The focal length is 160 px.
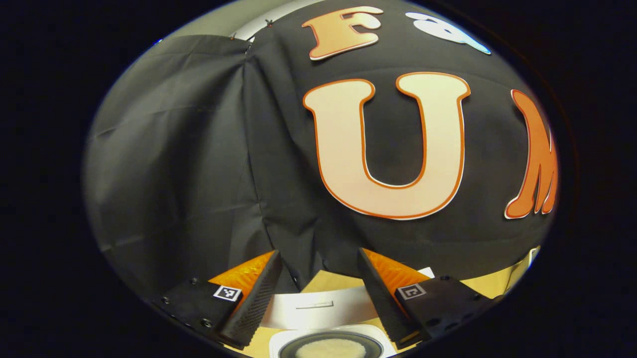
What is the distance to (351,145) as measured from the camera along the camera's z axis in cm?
29.0

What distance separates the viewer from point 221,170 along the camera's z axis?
0.439m

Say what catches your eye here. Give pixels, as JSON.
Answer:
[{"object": "rice cooker", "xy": [331, 342]}]

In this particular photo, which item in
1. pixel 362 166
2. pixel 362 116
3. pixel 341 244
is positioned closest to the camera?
pixel 362 116

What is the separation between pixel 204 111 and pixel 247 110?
0.163 m

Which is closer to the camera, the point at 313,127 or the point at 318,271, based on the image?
the point at 313,127

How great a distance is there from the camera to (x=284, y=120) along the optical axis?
0.435 metres

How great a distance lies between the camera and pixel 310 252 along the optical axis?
52.6 centimetres

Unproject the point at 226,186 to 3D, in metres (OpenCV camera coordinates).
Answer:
(-0.291, 0.017, 0.450)

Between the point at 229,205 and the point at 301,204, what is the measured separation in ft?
0.782

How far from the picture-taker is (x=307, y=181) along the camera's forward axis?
1.476 feet

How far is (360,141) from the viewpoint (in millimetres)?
276

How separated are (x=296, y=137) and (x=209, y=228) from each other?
1.379 ft

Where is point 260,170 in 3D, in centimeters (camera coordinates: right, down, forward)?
(-18.5, -4.3, 49.1)

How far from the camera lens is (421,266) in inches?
10.90

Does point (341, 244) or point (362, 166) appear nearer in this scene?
point (362, 166)

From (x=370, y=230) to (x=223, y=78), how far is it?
29.87 inches

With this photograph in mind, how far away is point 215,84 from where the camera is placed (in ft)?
1.263
